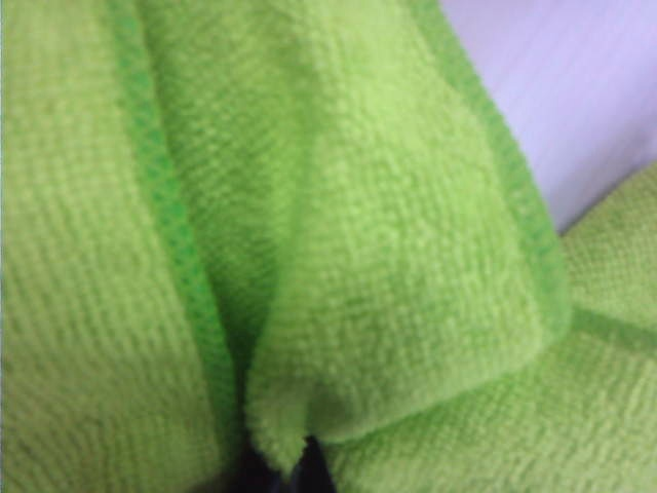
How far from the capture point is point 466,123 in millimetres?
84

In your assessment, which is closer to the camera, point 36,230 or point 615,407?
point 36,230

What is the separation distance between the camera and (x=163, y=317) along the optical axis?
0.077 m

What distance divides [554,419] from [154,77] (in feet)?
0.321

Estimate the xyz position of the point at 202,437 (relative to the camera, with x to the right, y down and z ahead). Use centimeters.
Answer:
(-2.4, 3.4, 8.5)

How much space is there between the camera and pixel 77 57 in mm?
72

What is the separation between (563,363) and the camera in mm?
97

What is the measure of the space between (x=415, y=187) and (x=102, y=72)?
0.172 ft

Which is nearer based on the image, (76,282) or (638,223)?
(76,282)

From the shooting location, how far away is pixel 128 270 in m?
0.075

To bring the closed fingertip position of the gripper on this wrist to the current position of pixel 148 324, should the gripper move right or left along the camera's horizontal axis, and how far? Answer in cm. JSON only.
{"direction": "left", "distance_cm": 2.2}

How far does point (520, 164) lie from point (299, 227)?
1.73 inches

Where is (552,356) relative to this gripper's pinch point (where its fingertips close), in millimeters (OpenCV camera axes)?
(54, -15, 2)

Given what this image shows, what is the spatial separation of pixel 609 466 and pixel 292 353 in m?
0.066

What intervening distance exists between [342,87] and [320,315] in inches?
1.45

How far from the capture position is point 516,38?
0.096 metres

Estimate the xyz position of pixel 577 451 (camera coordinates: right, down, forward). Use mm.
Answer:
(47, 40, 91)

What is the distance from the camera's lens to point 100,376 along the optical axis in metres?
0.078

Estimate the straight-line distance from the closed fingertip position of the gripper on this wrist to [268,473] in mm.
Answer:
15

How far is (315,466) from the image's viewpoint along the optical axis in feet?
0.263

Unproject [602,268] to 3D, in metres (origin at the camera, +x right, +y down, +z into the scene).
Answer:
(0.059, 0.005, 0.105)

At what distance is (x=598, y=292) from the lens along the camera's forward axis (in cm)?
10.4
